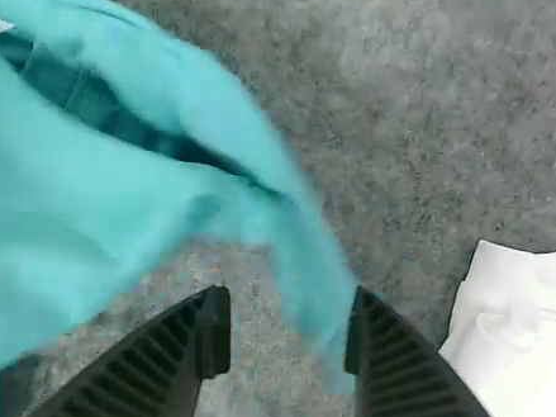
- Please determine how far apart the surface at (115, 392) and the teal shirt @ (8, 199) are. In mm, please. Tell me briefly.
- ~105 millimetres
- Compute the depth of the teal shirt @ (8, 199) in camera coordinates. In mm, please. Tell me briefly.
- I'd estimate 178 millimetres.
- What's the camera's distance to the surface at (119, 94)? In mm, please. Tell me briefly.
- 184 millimetres from the camera.
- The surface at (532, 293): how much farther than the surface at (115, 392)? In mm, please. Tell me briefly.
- The surface at (532, 293) is farther by 144 millimetres.
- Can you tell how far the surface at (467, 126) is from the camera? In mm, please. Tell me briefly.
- I'd say 237 millimetres.
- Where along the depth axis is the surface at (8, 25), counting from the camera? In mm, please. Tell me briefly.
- Around 180 millimetres.
